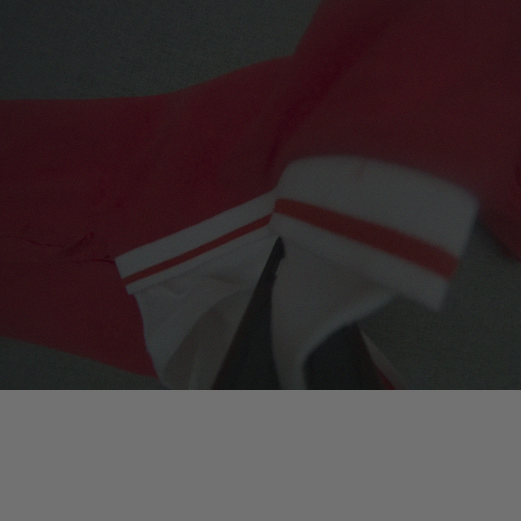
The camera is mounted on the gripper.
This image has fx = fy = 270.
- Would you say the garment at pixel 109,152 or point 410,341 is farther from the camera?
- the garment at pixel 109,152
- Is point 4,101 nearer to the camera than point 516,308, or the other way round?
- point 516,308
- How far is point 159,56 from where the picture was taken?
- 0.178 meters
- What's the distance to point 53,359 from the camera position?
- 0.163 meters
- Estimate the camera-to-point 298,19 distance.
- 0.180 meters
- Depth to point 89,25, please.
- 0.184 meters
